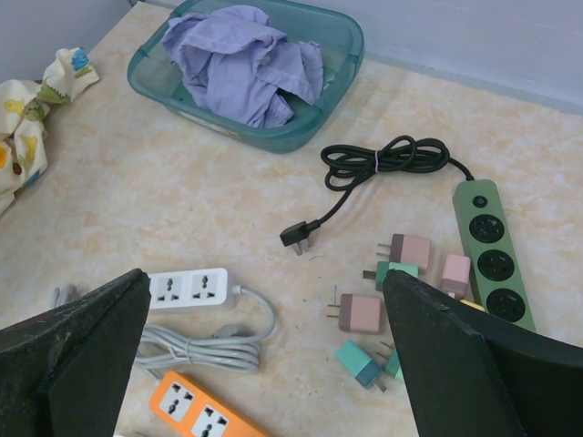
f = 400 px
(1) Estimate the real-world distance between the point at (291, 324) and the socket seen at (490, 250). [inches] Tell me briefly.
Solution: About 9.7 inches apart.
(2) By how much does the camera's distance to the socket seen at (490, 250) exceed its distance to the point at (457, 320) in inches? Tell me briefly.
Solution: About 13.9 inches further away.
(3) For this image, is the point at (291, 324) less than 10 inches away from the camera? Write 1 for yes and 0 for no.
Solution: 0
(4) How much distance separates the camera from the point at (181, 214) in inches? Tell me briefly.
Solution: 23.4 inches from the camera.
